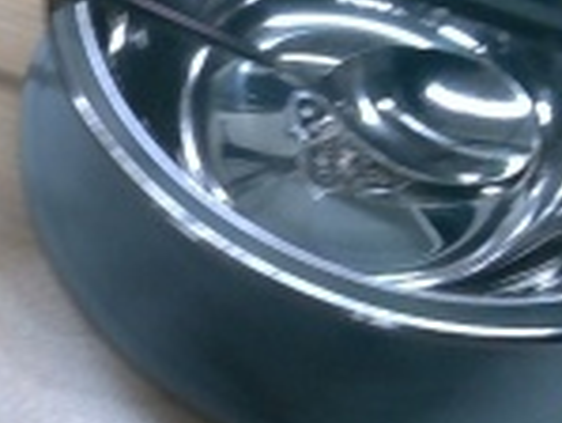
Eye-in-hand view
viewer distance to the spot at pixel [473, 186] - 18.8 centimetres.
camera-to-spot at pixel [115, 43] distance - 14.9 centimetres.
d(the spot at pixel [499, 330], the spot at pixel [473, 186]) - 6.7 centimetres.
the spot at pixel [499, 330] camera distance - 12.6 centimetres.
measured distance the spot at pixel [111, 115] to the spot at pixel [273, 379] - 6.3 centimetres.
